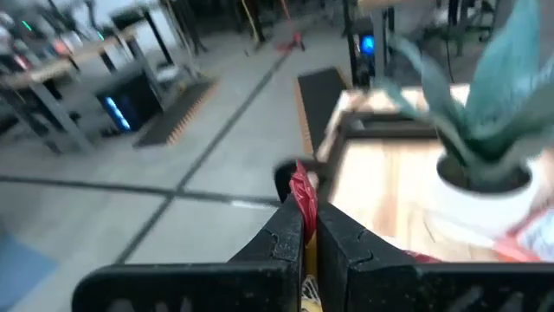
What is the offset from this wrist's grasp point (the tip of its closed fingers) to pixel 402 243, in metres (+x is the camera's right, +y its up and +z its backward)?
(0.133, -0.081, -0.217)

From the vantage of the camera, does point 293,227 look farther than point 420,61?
No

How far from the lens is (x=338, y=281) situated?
0.220 ft

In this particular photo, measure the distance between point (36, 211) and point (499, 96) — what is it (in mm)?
2882

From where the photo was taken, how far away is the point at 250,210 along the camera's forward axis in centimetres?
160.5

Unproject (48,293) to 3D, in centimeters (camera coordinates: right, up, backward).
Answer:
(-123.5, -72.0, -147.9)

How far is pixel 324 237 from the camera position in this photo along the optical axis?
0.078 meters

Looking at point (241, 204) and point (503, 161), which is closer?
point (503, 161)

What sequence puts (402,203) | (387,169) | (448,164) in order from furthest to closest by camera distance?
(387,169) > (402,203) > (448,164)

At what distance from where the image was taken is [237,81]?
3.510m

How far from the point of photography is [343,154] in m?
0.474

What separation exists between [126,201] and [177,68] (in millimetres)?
2511

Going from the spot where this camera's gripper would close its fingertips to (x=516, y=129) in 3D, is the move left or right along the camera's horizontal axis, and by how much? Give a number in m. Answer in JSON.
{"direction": "right", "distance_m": 0.176}

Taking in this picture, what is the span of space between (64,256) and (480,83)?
2172 millimetres

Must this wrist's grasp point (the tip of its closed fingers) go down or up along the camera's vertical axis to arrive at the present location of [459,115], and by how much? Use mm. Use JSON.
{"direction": "up", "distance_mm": 56}

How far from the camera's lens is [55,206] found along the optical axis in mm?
2143

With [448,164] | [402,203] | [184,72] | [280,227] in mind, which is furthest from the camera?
[184,72]

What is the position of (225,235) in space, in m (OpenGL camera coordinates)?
(-0.290, -0.409, -1.491)

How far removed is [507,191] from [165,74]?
4134 mm

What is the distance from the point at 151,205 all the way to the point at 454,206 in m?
1.914

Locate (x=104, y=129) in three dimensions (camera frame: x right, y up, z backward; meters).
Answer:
(-1.977, 0.326, -3.125)

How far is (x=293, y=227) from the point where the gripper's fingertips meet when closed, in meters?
0.035

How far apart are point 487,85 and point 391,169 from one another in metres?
0.214

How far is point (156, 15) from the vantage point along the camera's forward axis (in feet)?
12.514

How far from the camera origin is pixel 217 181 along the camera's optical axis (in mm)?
1880

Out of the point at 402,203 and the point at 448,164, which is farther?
the point at 402,203

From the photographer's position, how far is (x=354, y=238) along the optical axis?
0.069 meters
